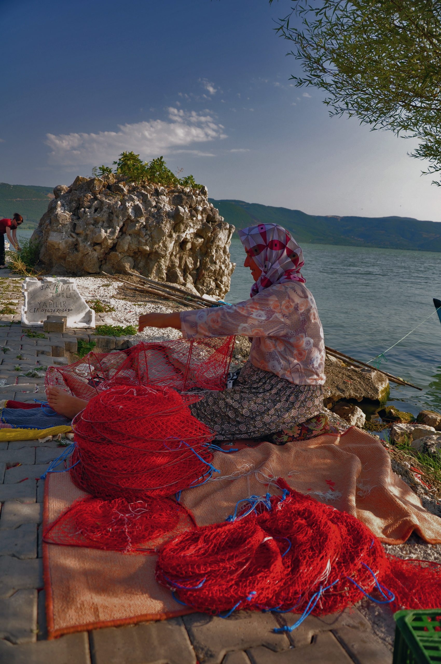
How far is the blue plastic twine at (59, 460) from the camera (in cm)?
292.8
